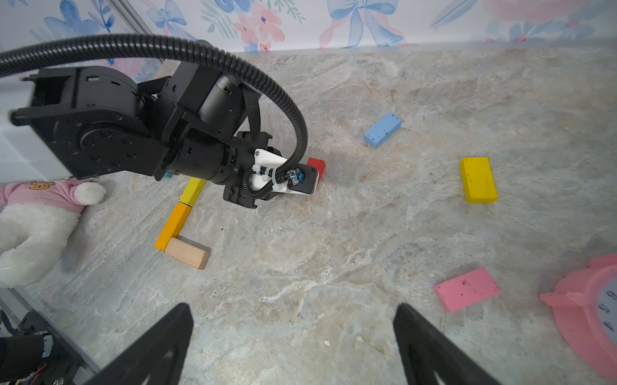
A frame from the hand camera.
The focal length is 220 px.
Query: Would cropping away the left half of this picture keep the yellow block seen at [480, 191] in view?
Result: Yes.
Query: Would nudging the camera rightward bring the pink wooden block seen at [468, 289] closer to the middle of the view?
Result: Yes.
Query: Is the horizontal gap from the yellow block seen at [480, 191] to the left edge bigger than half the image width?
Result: Yes.
